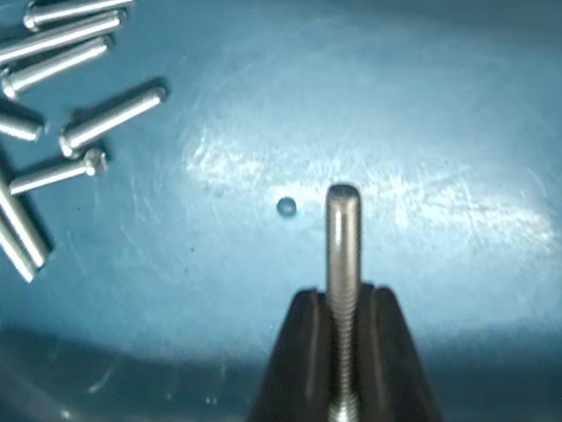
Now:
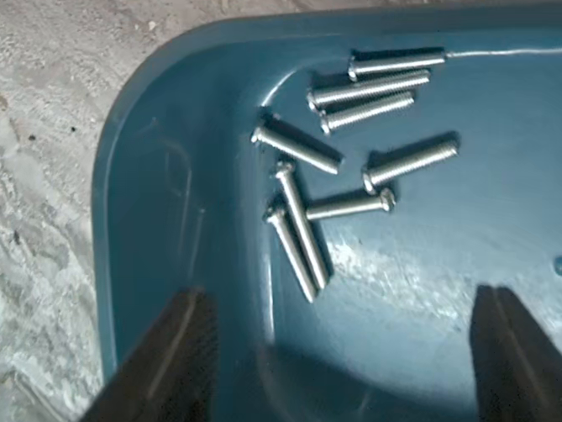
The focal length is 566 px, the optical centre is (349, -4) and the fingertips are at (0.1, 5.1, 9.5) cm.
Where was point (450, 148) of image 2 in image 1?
[154, 97]
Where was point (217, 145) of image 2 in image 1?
out of view
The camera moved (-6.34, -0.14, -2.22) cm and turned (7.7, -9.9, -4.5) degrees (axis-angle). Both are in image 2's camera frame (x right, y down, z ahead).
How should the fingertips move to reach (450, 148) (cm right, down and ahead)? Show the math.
In image 1: (154, 97)
Lens distortion: small
Without the rotation = (154, 97) rotated by (-7.7, 9.9, 4.5) degrees = (244, 160)
Parallax in x = 244 − 450 = -206 px
Pixels from centre = 244 − 349 = -105 px
Depth = (focal length × move right − pixels from centre × move ahead) ÷ parallax = (566 × (-6.34) − (-105) × (-2.22)) ÷ (-206) = (-3588.44 − 233.1) ÷ (-206) = -3821.54 ÷ (-206) = 18.6 cm
Right of the camera ≈ 3.3 cm
Down from the camera ≈ 4.7 cm
From the fingertips = (right, down, depth) − fingertips = (3.3, 4.7, 18.6) − (0.1, 5.1, 9.5) = (3.2, -0.4, 9.1) cm
Between the fingers? no
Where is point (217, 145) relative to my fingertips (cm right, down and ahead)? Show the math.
In image 1: out of view, so can't triangulate
Depth by eye ≈ 18.8 cm
Right of the camera ≈ -4.4 cm
Down from the camera ≈ 4.6 cm
From the fingertips = (right, down, depth) − fingertips = (-4.4, 4.6, 18.8) − (0.1, 5.1, 9.5) = (-4.5, -0.5, 9.3) cm
Between the fingers? no
